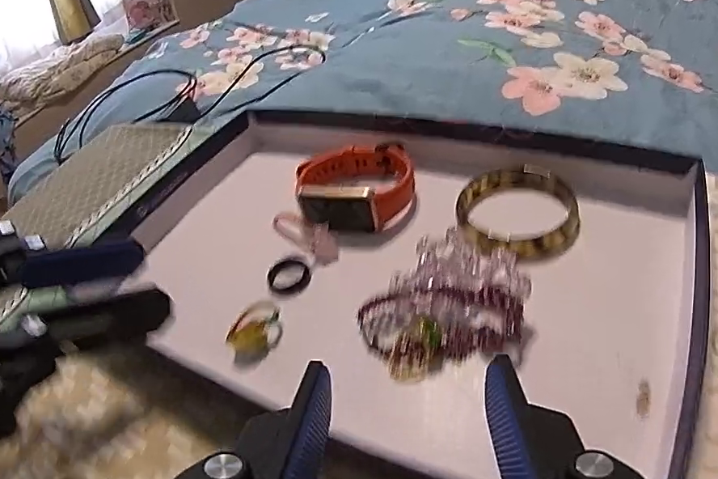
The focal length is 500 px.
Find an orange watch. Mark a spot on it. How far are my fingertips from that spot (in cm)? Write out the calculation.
Where the fingertips would meet: pixel (409, 389), depth: about 12.9 cm
Orange watch: pixel (351, 208), depth: about 24.8 cm
Ahead = object depth - fingertip depth = 24.8 - 12.9 = 11.9 cm
Right of the fingertips: about -2.8 cm
Down from the fingertips: about -5.8 cm
Distance = sqrt(ahead^2 + right^2 + down^2) = sqrt(11.9^2 + (-2.8)^2 + (-5.8)^2) = 13.5 cm
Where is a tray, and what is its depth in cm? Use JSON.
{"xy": [615, 314], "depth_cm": 19.6}
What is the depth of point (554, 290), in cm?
21.2
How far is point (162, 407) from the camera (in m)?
0.197
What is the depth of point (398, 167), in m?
0.285
